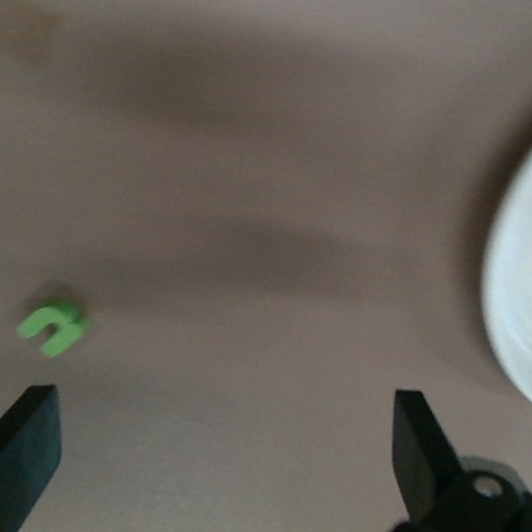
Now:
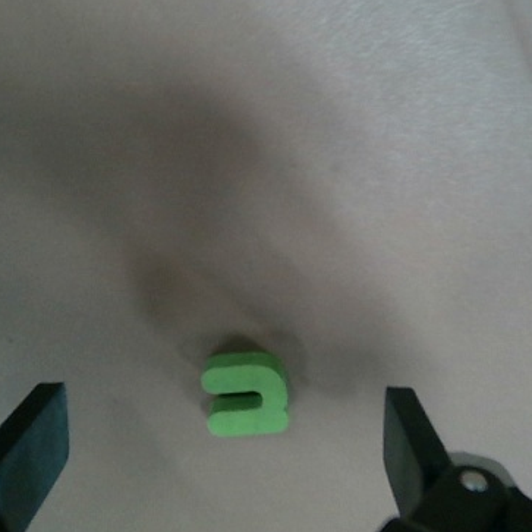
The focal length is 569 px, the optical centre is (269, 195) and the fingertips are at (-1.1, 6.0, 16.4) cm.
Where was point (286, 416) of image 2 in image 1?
[80, 327]
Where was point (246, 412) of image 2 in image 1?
[57, 335]
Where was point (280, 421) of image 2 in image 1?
[79, 331]
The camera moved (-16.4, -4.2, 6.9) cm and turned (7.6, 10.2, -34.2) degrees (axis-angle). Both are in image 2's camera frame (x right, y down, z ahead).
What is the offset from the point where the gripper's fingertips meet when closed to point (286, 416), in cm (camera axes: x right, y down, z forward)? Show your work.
Match in image 1: (80, 327)
Lens distortion: small
With the camera's turn undone = (80, 327) rotated by (-7.6, -10.2, 34.2) degrees = (-114, 242)
Parallax in x = -114 - 286 = -400 px
Pixels from centre = -114 - 269 = -383 px
Depth = (focal length * move right - pixels from centre * move ahead) / parallax = (569 * (-16.4) - (-383) * 6.9) / (-400) = (-9331.6 - (-2642.7)) / (-400) = -6688.9 / (-400) = 16.7 cm
Right of the camera = (x - centre x) * depth / focal length = (286 - 269) * 16.7 / 569 = 0.5 cm
Down from the camera = (y - centre y) * depth / focal length = (416 - 195) * 16.7 / 569 = 6.5 cm
Offset = (right, down, depth) - fingertips = (0.5, 6.5, 16.7) - (-1.1, 6.0, 16.4) = (1.6, 0.5, 0.3) cm
If I closed now, would that point be between the fingertips? yes
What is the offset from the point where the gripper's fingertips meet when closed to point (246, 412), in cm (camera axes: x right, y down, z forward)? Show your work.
Match in image 1: (57, 335)
Lens distortion: small
With the camera's turn undone = (57, 335) rotated by (-7.6, -10.2, 34.2) degrees = (-143, 235)
Parallax in x = -143 - 246 = -389 px
Pixels from centre = -143 - 269 = -412 px
Depth = (focal length * move right - pixels from centre * move ahead) / parallax = (569 * (-16.4) - (-412) * 6.9) / (-389) = (-9331.6 - (-2842.8)) / (-389) = -6488.8 / (-389) = 16.7 cm
Right of the camera = (x - centre x) * depth / focal length = (246 - 269) * 16.7 / 569 = -0.7 cm
Down from the camera = (y - centre y) * depth / focal length = (412 - 195) * 16.7 / 569 = 6.4 cm
Offset = (right, down, depth) - fingertips = (-0.7, 6.4, 16.7) - (-1.1, 6.0, 16.4) = (0.4, 0.4, 0.3) cm
If I closed now, would that point be between the fingertips? yes
